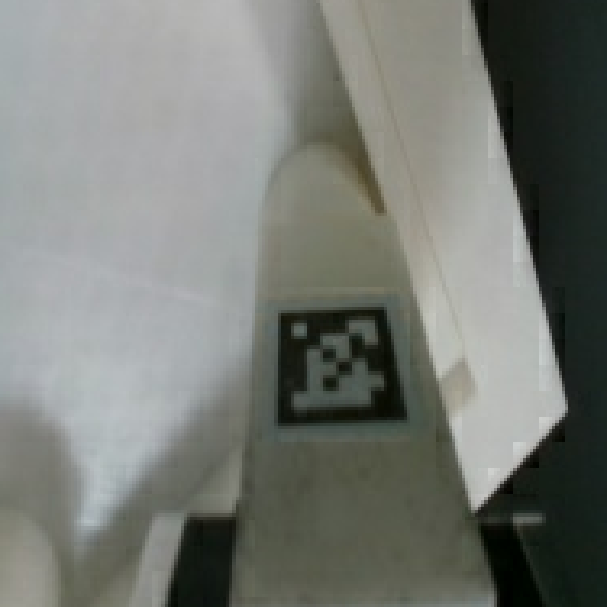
[request] Can you see whether point (104, 411) or point (421, 137) is farther from the camera?
[reply] point (104, 411)
[request] In the actual world, point (69, 437) is how far from point (104, 411)? (Unit: centimeters) Round it.
[reply] 1 cm
[request] What's the distance from my viewpoint to point (502, 114)? (Unit: centimeters) Round it.
[reply] 15 cm
[request] how far away is point (482, 437) from point (421, 137)
(Unit: centimeters) Round it.
[reply] 5 cm
